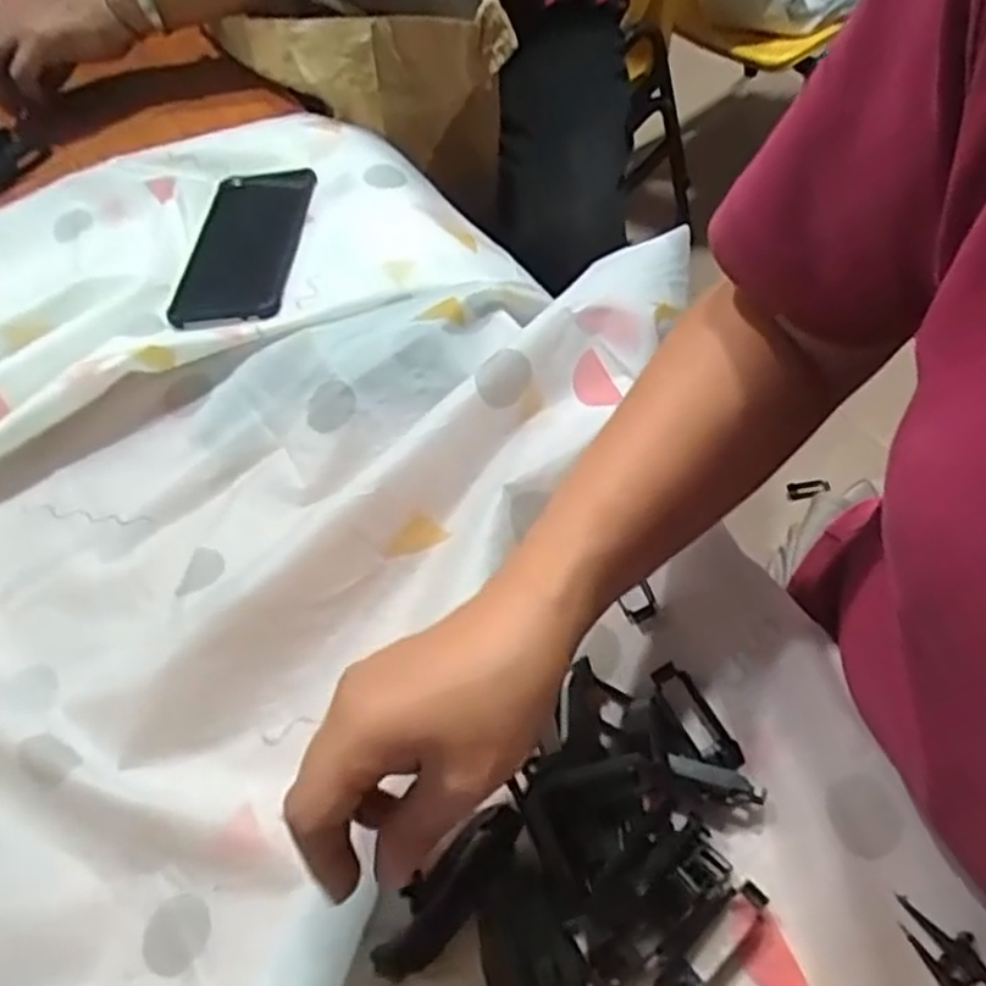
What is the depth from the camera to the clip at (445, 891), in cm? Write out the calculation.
Opposite edges: (516, 810), (378, 974)
Real span across the line of sight ≈ 8.9 cm
Span in pixels = √((516 - 378)² + (974 - 810)²) = 214 px
Focal length ≈ 820 px
Distance = focal length × real span / span in pixels = 820 × 8.9 / 214 = 34.1 cm
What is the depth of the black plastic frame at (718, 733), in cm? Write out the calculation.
Opposite edges: (660, 666), (735, 769)
Real span across the line of sight ≈ 6.0 cm
Span in pixels = √((735 - 660)² + (769 - 666)²) = 127 px
Distance = focal length × real span / span in pixels = 820 × 6.0 / 127 = 38.7 cm
